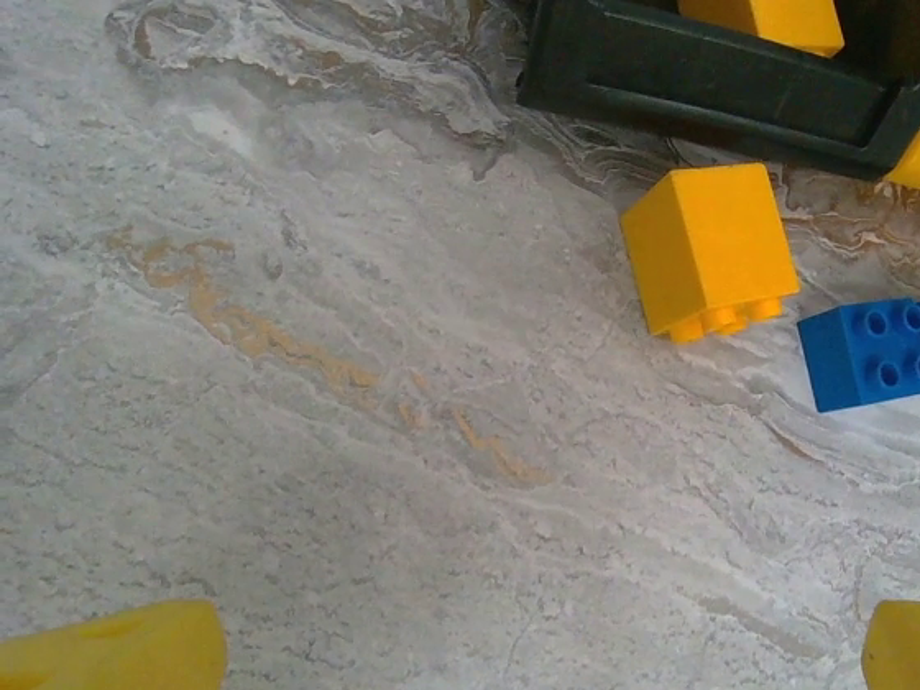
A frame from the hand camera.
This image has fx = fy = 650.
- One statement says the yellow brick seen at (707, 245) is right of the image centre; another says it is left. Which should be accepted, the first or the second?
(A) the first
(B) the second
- (A) the first
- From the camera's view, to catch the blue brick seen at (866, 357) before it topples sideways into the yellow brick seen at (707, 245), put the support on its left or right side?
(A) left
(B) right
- (A) left
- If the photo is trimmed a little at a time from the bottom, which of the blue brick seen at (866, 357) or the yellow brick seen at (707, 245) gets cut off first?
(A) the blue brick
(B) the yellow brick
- (A) the blue brick
